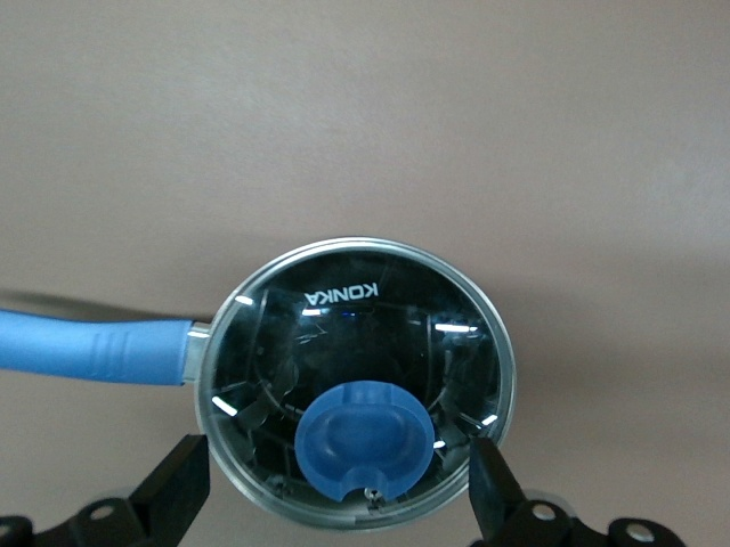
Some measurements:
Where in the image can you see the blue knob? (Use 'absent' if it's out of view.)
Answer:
(365, 438)
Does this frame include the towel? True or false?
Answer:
false
